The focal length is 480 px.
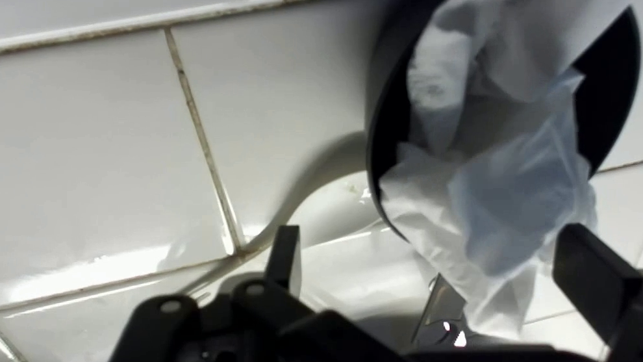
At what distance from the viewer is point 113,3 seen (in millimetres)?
148

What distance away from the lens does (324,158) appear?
196 mm

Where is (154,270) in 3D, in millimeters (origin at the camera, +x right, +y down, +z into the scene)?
(-73, 40, 213)

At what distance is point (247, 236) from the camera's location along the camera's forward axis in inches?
8.34

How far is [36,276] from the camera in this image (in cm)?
20.3

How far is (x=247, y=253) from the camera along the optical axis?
0.218 metres

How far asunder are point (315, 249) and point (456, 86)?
11.1cm

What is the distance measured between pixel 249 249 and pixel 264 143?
2.18 inches

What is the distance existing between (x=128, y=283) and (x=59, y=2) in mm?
121

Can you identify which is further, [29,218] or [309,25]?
[29,218]

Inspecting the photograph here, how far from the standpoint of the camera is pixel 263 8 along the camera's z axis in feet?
0.516

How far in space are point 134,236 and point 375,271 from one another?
0.114 metres

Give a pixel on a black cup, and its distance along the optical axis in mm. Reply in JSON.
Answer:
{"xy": [613, 94], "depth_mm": 159}

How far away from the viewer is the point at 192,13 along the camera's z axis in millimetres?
154

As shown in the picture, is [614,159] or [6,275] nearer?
[6,275]

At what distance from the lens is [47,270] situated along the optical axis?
0.203 meters

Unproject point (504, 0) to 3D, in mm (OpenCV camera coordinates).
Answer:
(51, -50, 130)

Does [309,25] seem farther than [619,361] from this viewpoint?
Yes
